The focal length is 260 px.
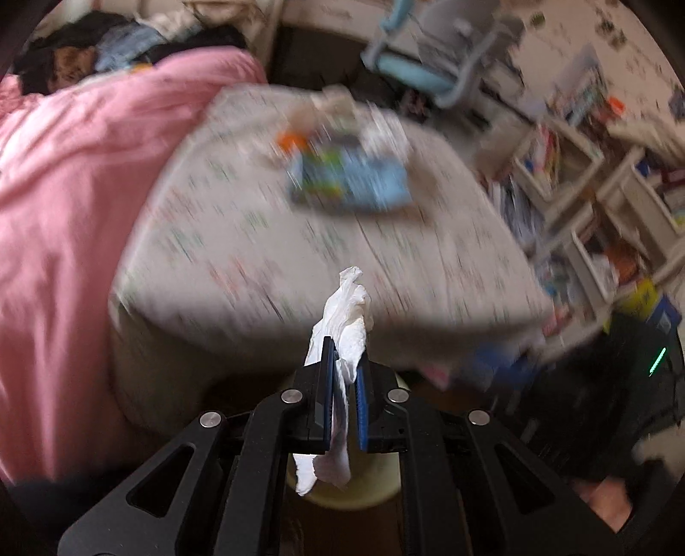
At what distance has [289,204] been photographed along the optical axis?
0.26 metres

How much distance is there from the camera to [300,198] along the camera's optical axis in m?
0.24

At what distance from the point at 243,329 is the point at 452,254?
9.20 inches

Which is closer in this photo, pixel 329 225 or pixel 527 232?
pixel 329 225

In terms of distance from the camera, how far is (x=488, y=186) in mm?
914

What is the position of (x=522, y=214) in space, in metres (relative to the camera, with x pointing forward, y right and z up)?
(0.824, 0.702, 0.250)

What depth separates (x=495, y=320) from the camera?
0.828 ft

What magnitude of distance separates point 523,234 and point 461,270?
79.4 centimetres

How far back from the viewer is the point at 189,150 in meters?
0.26

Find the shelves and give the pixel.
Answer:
[600,192]

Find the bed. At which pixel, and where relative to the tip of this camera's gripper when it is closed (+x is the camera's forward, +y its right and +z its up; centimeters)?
(266,239), offset (8.9, -6.4, 6.9)

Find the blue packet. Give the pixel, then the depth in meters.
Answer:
(349,180), 0.251 meters

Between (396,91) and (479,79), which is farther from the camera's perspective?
(396,91)

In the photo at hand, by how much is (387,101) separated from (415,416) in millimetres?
1722

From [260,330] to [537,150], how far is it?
106.3 cm

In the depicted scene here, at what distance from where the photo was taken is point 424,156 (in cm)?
44.3

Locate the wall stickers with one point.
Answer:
[617, 38]

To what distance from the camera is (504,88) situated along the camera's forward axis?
89.2 centimetres

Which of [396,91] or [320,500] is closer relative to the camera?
[320,500]

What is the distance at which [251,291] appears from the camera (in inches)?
7.31

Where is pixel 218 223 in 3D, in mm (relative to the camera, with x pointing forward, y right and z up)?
(214, -109, 49)
